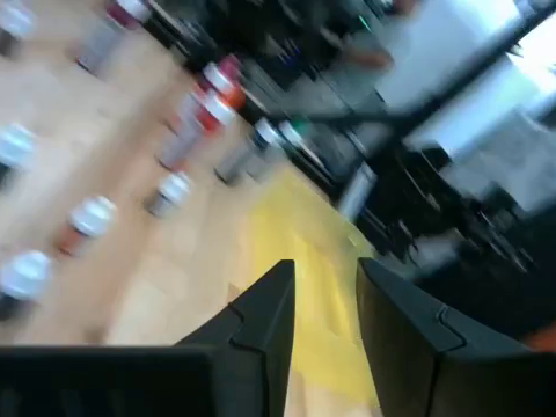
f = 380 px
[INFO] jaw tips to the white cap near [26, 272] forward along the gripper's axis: 0.061 m.
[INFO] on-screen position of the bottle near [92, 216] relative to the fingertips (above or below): Above.
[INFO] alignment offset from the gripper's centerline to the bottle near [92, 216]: 0.139 m left and 0.027 m down.
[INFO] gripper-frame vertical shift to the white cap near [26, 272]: 0.033 m down.
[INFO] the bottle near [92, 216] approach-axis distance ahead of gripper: 0.123 m.
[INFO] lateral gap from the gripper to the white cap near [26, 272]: 0.140 m left.
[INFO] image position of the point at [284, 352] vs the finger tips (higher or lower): Lower.
